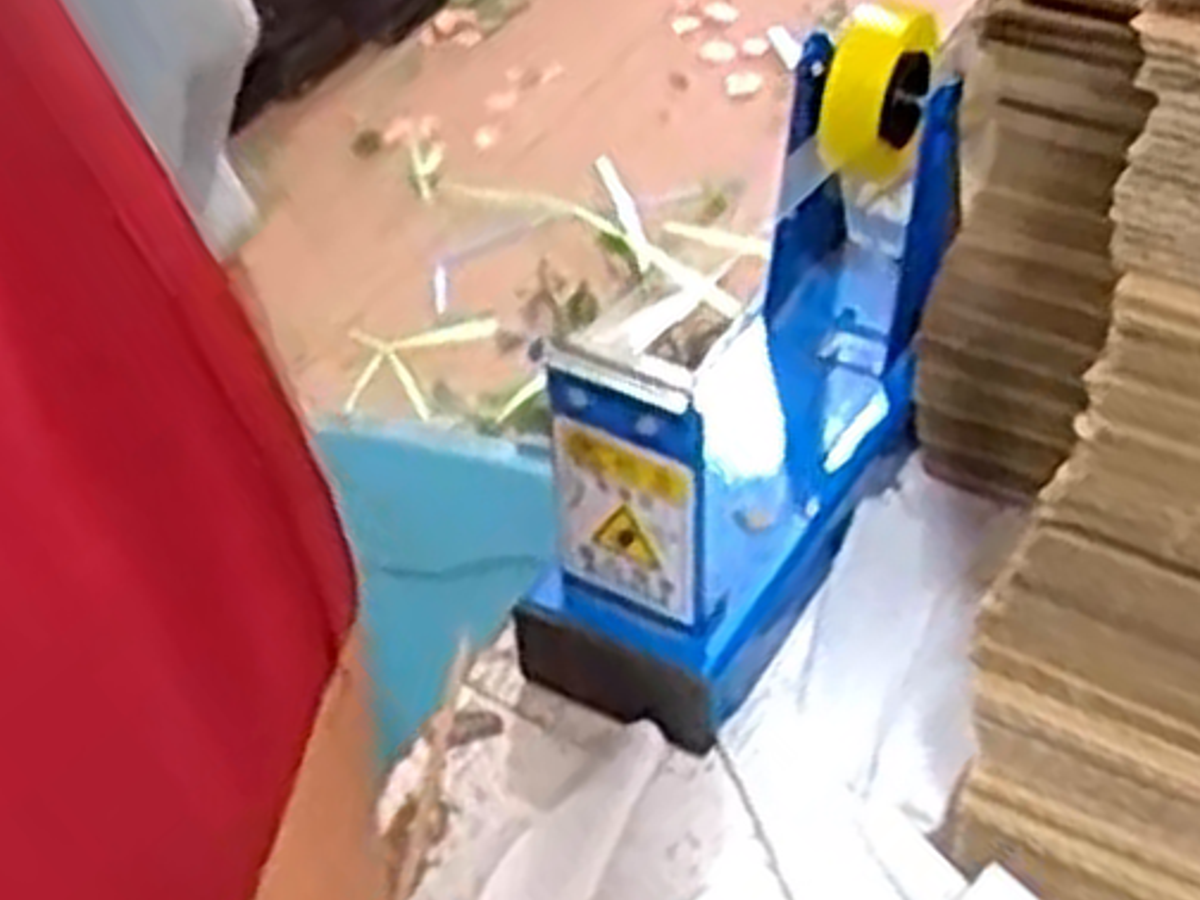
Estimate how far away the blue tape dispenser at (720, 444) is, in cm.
53.4
